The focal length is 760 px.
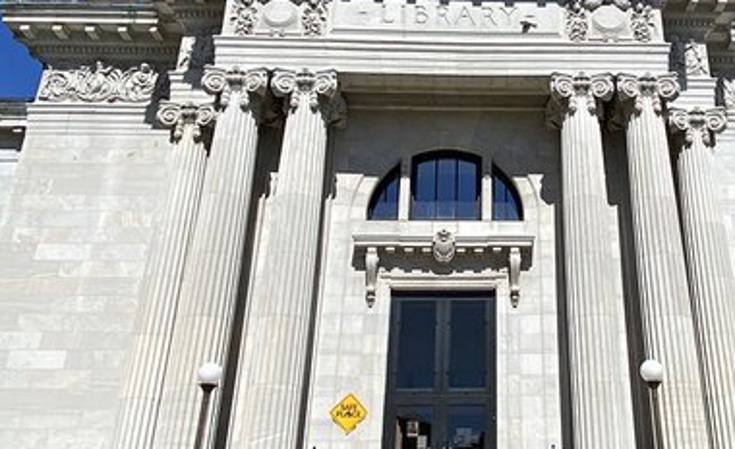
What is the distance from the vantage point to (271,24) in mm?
17718

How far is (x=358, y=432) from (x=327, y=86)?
294 inches

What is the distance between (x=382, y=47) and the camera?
57.0ft

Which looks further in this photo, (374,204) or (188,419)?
(374,204)

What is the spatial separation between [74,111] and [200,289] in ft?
22.5

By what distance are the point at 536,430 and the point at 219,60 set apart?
10.6 meters

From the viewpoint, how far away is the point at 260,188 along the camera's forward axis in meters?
17.8

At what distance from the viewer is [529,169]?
17967 millimetres

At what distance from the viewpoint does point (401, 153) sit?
18.4 metres

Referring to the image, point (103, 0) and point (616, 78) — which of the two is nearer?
point (616, 78)

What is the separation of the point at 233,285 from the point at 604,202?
7909mm

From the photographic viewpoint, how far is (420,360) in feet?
54.3

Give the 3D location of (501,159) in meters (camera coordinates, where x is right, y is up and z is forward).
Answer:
(3.27, 1.57, 18.13)

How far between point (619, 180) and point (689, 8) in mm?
4728

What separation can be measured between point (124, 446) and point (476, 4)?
39.6 ft

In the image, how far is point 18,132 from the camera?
21025 mm

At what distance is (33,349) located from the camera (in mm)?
17117

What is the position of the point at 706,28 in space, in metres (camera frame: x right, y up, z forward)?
(8.36, 4.85, 17.92)

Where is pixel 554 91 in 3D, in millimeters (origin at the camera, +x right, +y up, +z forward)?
(4187, 2971, 16655)

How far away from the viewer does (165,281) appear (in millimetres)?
16415

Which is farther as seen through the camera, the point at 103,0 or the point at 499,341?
the point at 103,0
